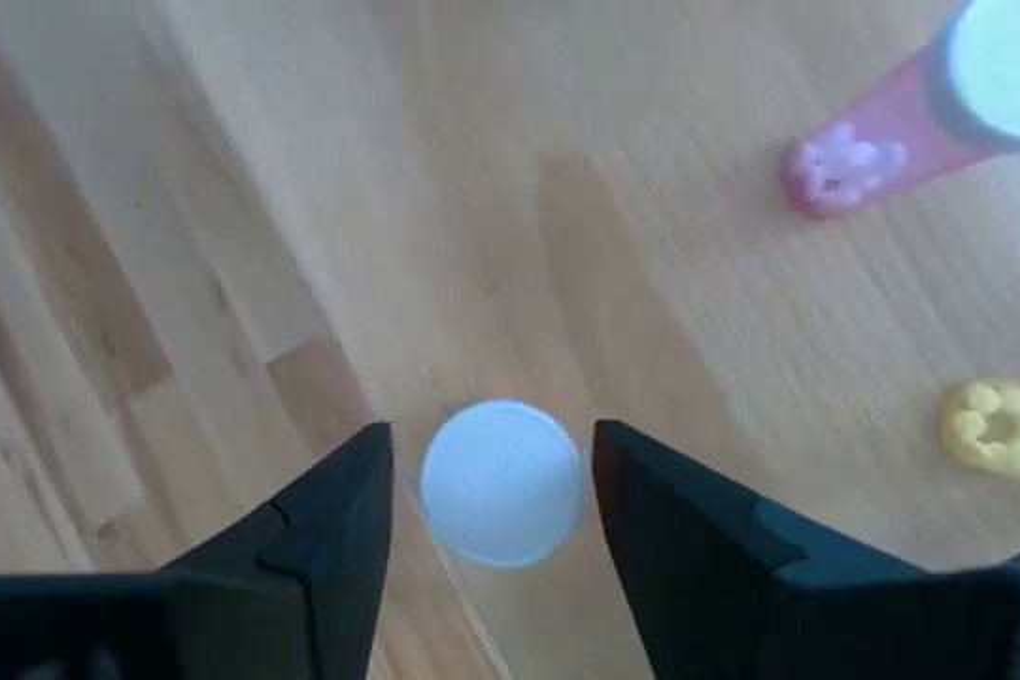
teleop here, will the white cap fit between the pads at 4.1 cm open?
Yep

